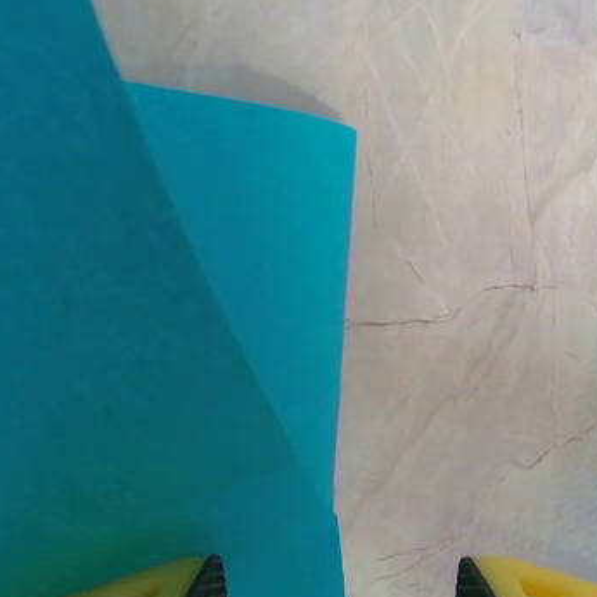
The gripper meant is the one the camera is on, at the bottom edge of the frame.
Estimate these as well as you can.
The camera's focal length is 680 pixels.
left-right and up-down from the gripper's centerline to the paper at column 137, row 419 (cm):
left: 2.4; up: 2.7
